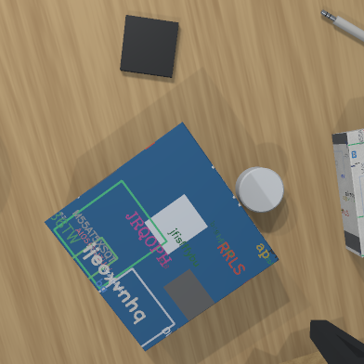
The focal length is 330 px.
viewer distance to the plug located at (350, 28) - 28.8 centimeters
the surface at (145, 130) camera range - 30.0 centimeters
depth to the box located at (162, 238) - 26.2 centimeters
